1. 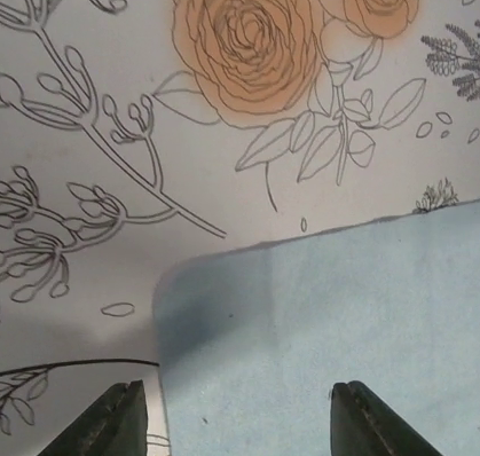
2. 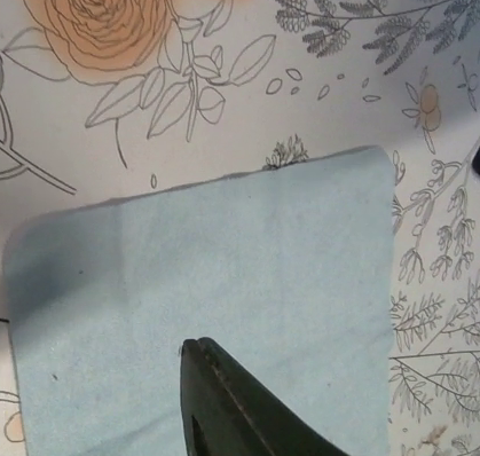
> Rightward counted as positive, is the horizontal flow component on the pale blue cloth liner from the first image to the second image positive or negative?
negative
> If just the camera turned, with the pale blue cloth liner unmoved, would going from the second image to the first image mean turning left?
yes
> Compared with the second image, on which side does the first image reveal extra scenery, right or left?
left
